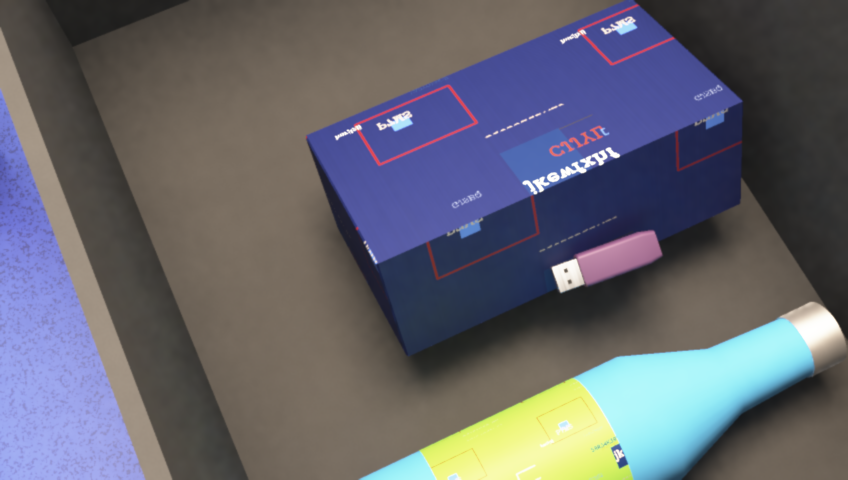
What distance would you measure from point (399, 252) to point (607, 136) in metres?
0.105

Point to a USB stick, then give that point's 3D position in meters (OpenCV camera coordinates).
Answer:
[607,261], at (0.082, 0.010, 0.496)

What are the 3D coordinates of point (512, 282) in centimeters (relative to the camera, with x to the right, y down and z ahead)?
(4.0, 1.9, 49.6)

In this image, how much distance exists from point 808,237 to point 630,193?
0.103 metres

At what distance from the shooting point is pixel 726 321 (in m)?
0.542

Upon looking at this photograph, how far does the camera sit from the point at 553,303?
0.547 meters

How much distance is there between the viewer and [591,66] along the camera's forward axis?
51.5 cm

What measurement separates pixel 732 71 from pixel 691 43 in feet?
0.119

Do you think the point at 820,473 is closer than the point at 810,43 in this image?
No

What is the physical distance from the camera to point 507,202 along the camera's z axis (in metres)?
0.465

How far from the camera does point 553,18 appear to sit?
24.02 inches

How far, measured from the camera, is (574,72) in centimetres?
51.4

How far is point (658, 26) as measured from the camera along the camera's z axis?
0.526 m

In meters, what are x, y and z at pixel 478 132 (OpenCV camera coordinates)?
(0.024, -0.048, 0.499)

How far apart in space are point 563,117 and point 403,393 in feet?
0.496

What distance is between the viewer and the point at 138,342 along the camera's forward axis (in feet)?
1.162

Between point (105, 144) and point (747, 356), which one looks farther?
point (105, 144)

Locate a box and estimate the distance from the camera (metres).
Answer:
[527, 168], 0.477 metres
